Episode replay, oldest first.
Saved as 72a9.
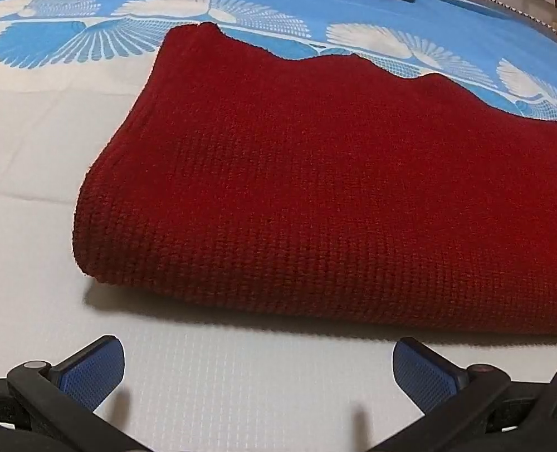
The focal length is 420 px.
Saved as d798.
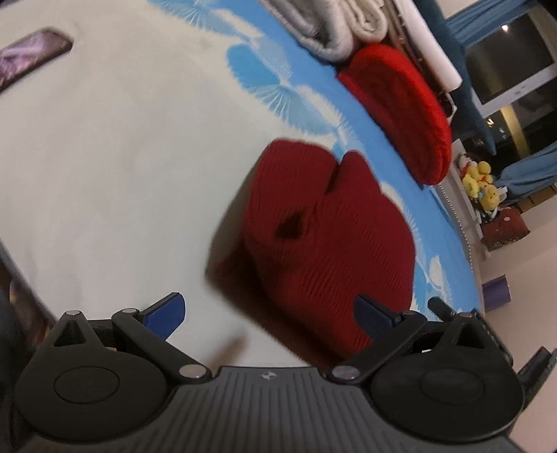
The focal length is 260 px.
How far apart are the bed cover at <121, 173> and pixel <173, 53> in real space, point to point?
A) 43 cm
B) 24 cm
B
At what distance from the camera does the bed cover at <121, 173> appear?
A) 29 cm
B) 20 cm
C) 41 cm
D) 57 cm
B
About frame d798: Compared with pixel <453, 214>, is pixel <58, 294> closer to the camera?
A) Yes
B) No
A
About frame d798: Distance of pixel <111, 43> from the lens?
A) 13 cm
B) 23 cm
B
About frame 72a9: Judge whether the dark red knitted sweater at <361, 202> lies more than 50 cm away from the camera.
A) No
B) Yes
A
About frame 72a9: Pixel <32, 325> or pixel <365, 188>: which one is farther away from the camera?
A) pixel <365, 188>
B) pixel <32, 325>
A
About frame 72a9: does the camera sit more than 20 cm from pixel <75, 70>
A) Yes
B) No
A
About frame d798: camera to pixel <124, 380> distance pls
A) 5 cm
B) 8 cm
A
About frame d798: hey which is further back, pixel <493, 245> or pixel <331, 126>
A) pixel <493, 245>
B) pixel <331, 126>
A
